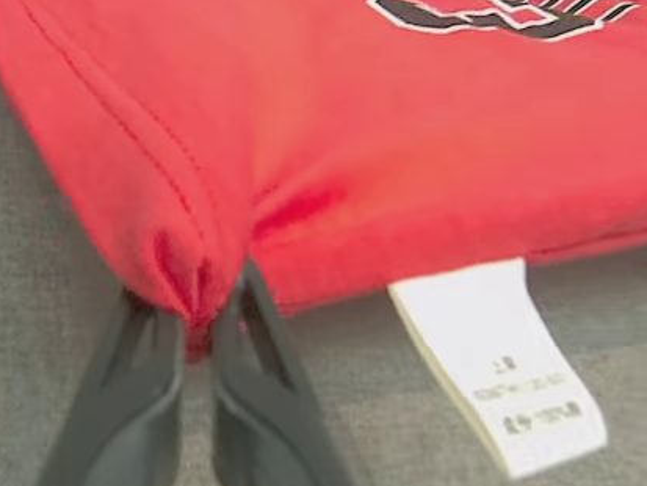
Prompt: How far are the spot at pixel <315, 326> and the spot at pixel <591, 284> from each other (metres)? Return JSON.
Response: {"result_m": 0.10}

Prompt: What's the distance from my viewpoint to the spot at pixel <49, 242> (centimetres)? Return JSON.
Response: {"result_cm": 14}

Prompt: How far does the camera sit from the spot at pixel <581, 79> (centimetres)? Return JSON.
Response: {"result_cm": 21}

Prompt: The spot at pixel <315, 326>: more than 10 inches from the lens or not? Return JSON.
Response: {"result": false}

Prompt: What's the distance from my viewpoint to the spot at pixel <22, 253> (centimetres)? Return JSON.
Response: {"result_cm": 14}

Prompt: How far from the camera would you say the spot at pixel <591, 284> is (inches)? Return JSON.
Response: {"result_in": 9}

